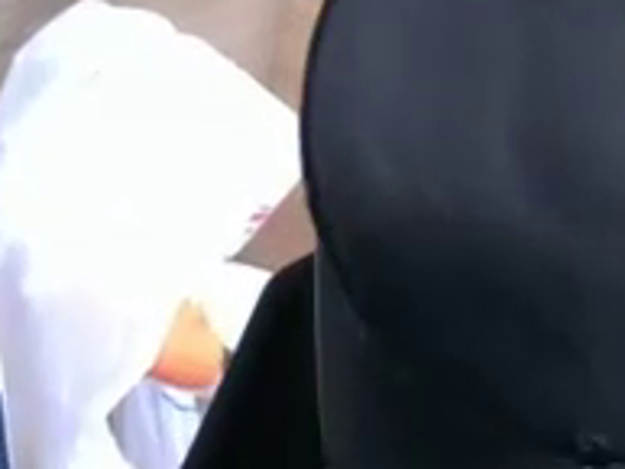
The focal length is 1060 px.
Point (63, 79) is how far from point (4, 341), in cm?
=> 11
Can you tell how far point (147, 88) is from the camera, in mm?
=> 470
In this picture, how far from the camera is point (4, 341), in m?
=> 0.43
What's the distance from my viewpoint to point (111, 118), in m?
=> 0.45
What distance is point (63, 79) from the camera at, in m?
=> 0.45
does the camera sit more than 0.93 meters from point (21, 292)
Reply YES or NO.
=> NO.
